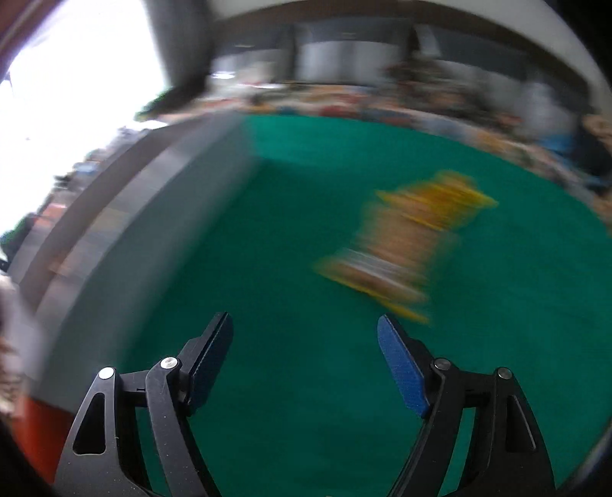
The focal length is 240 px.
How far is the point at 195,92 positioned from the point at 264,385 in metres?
1.746

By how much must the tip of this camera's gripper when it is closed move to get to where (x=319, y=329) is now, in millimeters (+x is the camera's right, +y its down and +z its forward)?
(12, 22, 45)

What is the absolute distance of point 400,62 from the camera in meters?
0.705

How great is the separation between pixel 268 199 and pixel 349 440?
262 millimetres

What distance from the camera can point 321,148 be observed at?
1.140 ft

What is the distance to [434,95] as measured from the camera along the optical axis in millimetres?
605

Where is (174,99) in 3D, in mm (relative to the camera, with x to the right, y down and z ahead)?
(-871, -1052, 1171)

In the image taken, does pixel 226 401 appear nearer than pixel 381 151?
Yes

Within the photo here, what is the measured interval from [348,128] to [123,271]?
0.418 metres

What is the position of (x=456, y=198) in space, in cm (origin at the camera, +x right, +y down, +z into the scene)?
(18.9, -6.8, 24.0)

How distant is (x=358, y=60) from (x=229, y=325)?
1.180 meters

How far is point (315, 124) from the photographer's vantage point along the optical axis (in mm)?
417

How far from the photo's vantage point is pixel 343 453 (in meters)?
0.113

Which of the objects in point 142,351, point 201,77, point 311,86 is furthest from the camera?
point 201,77

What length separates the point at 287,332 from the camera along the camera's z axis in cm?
17.6

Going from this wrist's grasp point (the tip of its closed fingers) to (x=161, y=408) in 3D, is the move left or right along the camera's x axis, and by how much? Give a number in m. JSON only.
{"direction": "left", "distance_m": 0.041}

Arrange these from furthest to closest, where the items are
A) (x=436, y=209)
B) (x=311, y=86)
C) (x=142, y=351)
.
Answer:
(x=311, y=86), (x=436, y=209), (x=142, y=351)

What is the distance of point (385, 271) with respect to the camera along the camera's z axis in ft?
0.647

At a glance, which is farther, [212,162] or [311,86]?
[311,86]

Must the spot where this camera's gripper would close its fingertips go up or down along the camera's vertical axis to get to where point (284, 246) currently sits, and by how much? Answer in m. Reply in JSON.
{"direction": "up", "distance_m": 0.044}

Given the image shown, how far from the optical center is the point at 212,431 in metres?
0.131

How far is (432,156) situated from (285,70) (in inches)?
44.24

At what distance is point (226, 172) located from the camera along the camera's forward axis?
0.322 meters

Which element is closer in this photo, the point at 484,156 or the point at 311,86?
the point at 484,156

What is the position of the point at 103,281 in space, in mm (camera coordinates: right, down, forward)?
(-200, 28, 172)

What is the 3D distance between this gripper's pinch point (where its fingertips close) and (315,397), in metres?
0.065

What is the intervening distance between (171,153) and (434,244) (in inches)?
12.17
